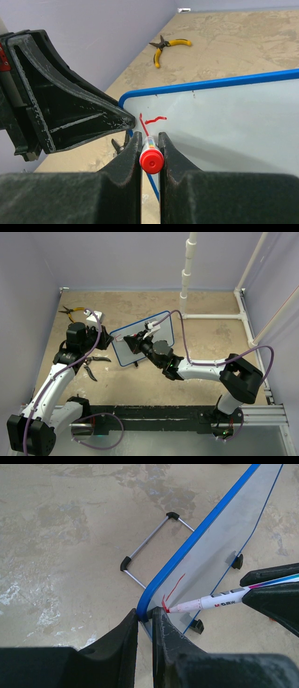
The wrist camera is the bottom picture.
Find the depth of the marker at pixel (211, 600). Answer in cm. about 14.2 cm
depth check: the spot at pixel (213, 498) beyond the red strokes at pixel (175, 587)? yes
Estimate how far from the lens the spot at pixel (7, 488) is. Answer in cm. about 33.2 cm
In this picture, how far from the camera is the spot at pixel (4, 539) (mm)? about 310 mm
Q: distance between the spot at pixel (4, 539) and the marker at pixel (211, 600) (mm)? about 320 mm
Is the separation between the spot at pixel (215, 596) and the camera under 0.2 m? yes
